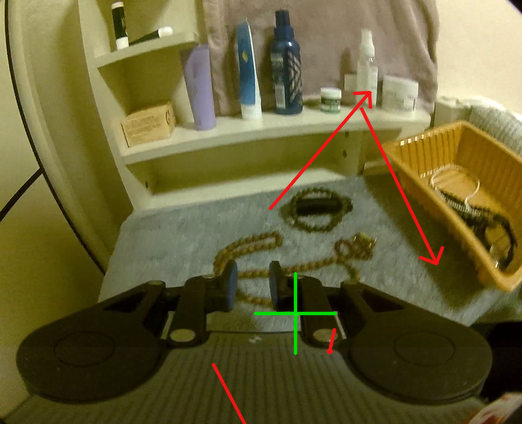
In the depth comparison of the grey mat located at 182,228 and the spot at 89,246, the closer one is the grey mat located at 182,228.
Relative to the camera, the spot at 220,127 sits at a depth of 12.0 inches.
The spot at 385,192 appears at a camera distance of 12.3 inches.
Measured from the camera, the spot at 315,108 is 13.4 inches away.
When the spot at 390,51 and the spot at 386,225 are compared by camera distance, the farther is the spot at 390,51.
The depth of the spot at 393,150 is 12.1 inches.
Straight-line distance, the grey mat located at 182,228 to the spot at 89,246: 10.6 inches.
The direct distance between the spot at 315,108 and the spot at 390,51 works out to 7.1 inches.
